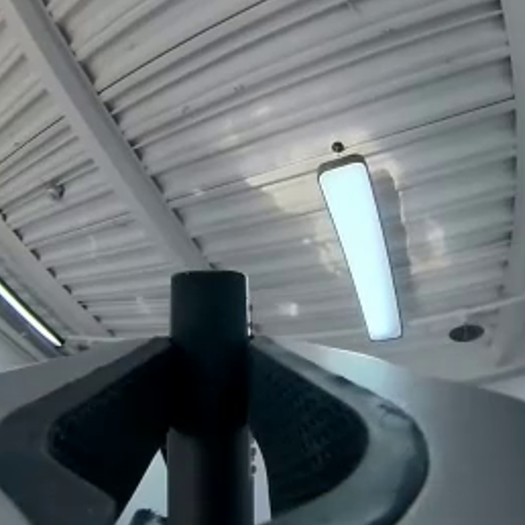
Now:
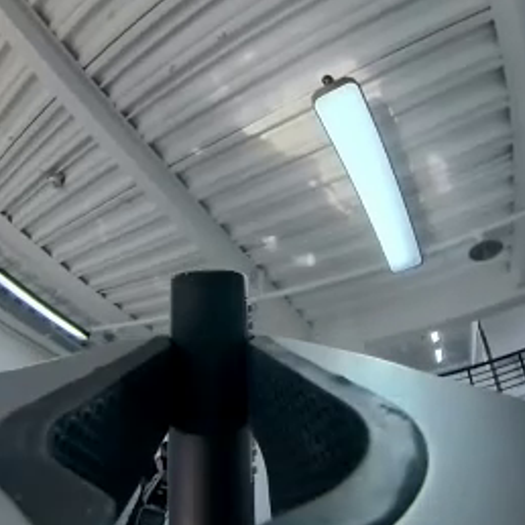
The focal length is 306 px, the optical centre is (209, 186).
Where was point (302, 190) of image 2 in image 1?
[295, 245]
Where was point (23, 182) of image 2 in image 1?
[22, 186]
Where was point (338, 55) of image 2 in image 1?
[353, 124]
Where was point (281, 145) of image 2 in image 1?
[281, 201]
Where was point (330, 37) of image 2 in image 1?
[348, 105]
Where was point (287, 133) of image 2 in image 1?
[289, 190]
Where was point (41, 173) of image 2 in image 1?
[41, 183]
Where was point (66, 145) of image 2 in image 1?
[68, 162]
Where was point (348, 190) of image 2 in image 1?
[340, 253]
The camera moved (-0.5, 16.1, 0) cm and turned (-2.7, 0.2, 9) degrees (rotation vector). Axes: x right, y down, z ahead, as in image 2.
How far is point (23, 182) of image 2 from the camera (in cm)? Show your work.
Same point in image 1: (22, 186)
Lens distortion: too large to triangulate
Depth by eye ≈ 219.4 cm
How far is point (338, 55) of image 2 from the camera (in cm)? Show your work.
Same point in image 1: (353, 124)
Lens distortion: too large to triangulate
Depth by eye ≈ 128.9 cm
